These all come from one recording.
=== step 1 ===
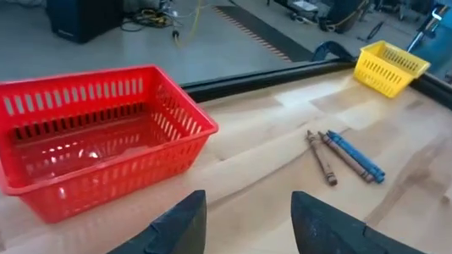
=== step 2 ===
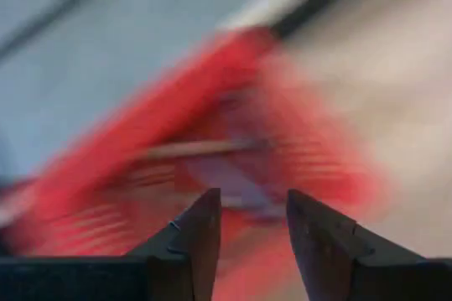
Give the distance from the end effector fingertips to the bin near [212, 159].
8.6 cm
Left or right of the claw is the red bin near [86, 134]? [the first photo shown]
Left
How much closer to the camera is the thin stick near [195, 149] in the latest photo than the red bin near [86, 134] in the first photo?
7.4 cm
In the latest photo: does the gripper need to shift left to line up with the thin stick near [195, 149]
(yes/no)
Yes
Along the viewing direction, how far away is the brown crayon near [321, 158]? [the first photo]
33.3 cm
